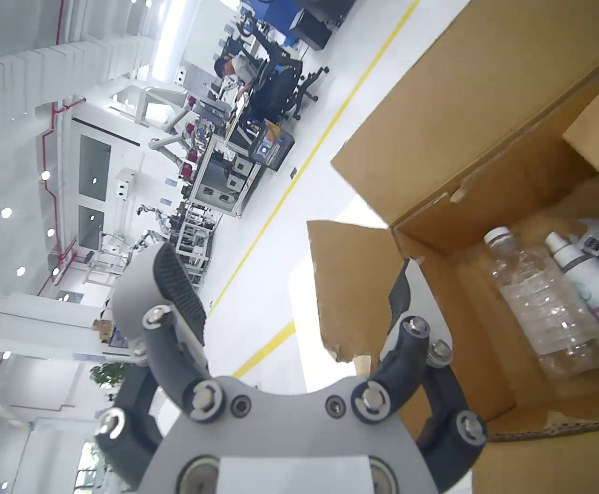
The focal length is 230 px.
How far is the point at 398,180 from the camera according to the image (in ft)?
0.93

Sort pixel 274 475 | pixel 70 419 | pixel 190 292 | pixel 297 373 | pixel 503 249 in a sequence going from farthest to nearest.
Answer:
pixel 70 419 > pixel 297 373 > pixel 503 249 > pixel 190 292 > pixel 274 475

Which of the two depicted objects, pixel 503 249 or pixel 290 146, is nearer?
pixel 503 249

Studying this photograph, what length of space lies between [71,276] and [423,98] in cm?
816.0

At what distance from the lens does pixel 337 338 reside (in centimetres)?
20.7

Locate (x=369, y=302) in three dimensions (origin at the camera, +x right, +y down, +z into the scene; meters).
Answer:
(0.083, 0.057, 0.235)

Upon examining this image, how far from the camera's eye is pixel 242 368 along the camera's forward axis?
2219 millimetres

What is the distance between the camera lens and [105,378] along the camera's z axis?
5.27 m

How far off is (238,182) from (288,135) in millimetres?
1101

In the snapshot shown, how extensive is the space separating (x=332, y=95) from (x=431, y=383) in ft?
8.91

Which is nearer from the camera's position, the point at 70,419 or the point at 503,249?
the point at 503,249

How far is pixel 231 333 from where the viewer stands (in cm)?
273.1

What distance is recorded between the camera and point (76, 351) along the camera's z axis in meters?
4.71

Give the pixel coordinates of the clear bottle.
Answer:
[533, 303]

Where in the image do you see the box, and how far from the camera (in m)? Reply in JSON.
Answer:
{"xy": [467, 117], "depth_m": 0.227}

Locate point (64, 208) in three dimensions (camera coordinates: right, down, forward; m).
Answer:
(-5.981, -1.056, 5.527)

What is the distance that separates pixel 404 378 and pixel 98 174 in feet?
25.20

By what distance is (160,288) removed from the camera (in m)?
0.08

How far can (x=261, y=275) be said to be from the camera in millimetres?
2441
